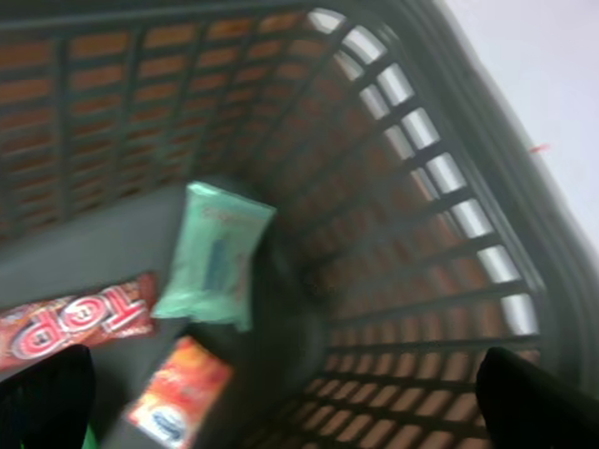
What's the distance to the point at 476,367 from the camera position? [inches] Approx. 11 inches
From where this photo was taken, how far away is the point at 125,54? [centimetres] Approx. 19 centimetres
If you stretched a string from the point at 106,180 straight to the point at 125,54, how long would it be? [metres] Approx. 0.13 metres
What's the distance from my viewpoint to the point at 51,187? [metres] Approx. 0.26 metres
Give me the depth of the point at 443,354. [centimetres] Approx. 30 centimetres
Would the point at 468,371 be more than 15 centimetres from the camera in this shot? Yes
